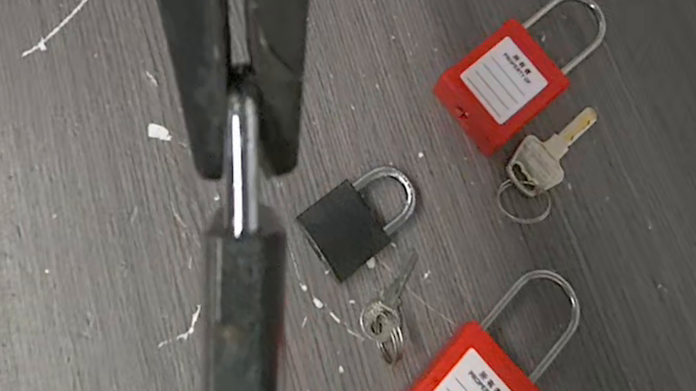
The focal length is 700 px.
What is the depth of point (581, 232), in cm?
31.4
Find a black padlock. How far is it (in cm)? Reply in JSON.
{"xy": [347, 230], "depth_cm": 29.9}
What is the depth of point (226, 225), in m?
0.10
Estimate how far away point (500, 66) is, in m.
0.32
